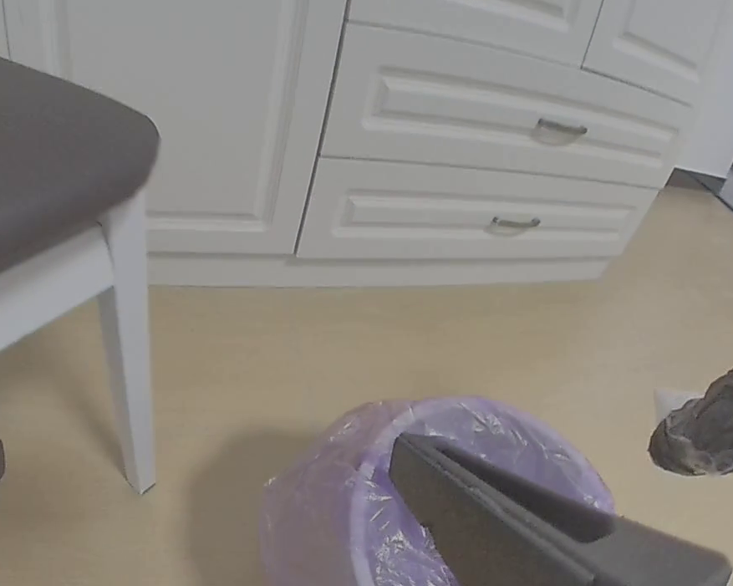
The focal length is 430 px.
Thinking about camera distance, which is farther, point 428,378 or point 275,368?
point 428,378

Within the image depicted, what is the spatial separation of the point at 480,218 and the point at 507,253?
0.437ft

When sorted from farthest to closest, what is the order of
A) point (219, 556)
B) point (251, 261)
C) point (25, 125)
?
point (251, 261) → point (219, 556) → point (25, 125)

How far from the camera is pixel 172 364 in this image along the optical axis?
57.3 centimetres

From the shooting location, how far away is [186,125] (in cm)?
47.8

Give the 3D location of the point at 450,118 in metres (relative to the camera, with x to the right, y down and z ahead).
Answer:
(0.130, -0.239, 0.607)

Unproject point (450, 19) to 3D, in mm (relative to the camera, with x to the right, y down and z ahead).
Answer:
(127, -331, 503)

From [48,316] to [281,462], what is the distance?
1.354 ft

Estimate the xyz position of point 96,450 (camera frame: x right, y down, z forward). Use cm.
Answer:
(-30.7, 20.6, 44.5)

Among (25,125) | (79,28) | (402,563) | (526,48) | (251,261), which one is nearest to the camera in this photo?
(25,125)

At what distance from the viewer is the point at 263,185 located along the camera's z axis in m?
0.581

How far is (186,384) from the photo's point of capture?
0.560m

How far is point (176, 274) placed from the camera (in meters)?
0.656

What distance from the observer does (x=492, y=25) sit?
52.9 centimetres

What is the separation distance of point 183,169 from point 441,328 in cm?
52.0

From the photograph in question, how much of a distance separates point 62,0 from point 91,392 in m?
0.498

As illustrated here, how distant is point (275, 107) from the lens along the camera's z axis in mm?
505

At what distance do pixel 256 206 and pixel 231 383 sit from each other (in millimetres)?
256

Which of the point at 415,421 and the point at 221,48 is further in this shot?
the point at 221,48

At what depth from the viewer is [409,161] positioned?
63.8cm

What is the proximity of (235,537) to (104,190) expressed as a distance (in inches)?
17.34

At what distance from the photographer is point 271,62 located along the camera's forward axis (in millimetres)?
461
